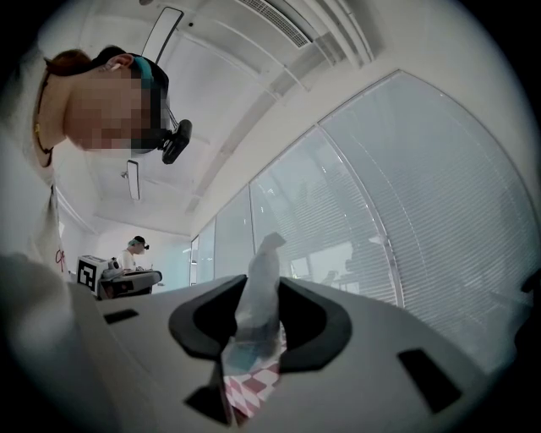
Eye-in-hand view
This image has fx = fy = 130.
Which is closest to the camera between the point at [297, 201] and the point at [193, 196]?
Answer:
the point at [297, 201]
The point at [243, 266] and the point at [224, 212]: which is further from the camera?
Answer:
the point at [224, 212]
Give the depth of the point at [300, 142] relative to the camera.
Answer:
approx. 1.19 m
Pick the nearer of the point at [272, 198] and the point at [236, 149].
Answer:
the point at [272, 198]
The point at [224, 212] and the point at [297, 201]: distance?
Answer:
approx. 1.44 m
